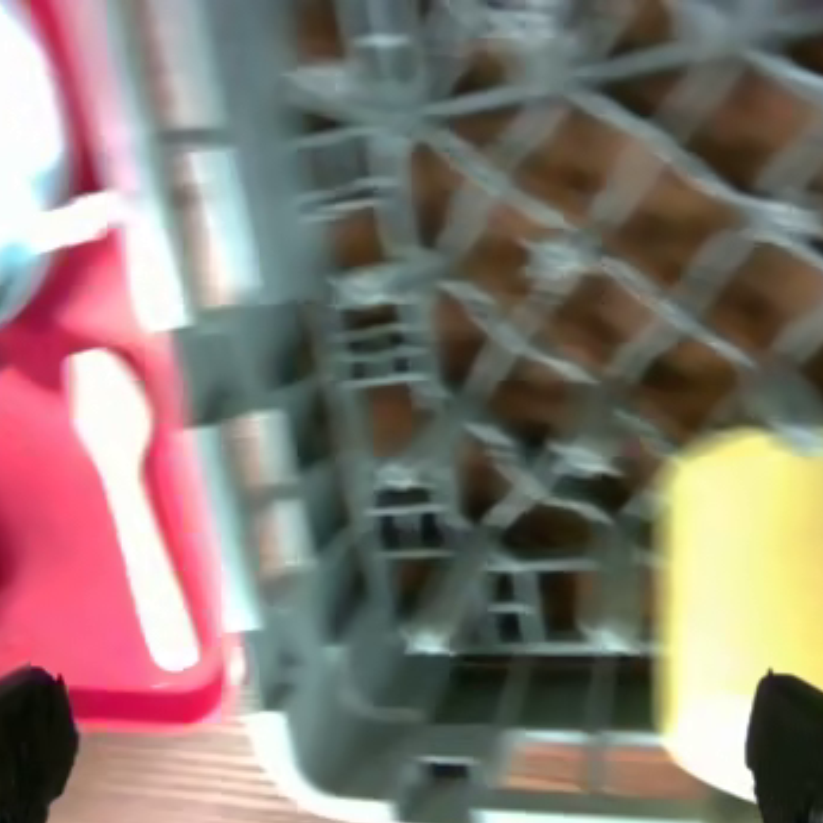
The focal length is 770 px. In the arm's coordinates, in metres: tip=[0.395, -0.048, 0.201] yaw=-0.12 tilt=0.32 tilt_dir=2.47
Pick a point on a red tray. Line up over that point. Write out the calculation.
Red tray: at (17, 474)
Where the gripper would land: (554, 384)
Error right in the image ≈ -0.261 m
Error up in the image ≈ -0.065 m
Image right, in the arm's axes = (cos(yaw), sin(yaw)) = (cos(-0.12), sin(-0.12)) = (0.993, -0.120)
Image up, in the arm's axes = (-sin(yaw), cos(yaw)) = (0.120, 0.993)
Move = error right * image right + error up * image up = -0.261 * (0.993, -0.120) + (-0.065) * (0.120, 0.993) = (-0.267, -0.033) m
Goal = tip + move = (0.395, -0.048) + (-0.267, -0.033) = (0.128, -0.081) m
Length of the move = sqrt((-0.267)^2 + (-0.033)^2) = 0.269 m
Lined up before the move (within 0.02 m)? 0.269 >= 0.02, so no
